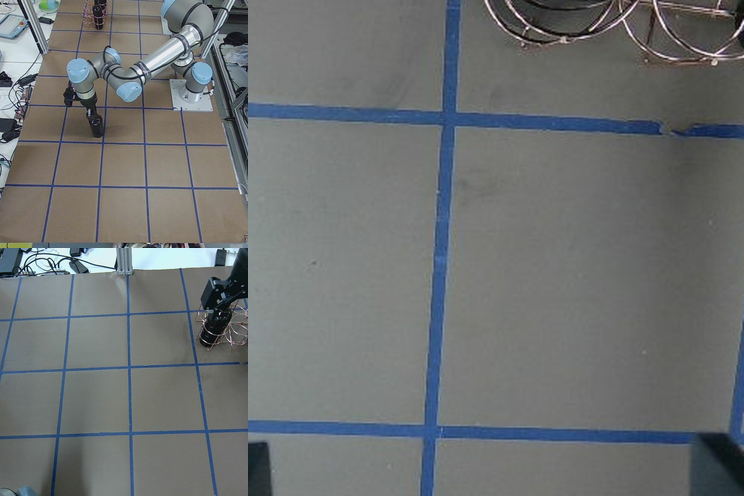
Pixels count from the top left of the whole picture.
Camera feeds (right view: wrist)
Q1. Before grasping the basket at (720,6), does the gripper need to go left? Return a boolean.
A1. false

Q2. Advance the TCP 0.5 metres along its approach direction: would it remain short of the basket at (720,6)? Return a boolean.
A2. false

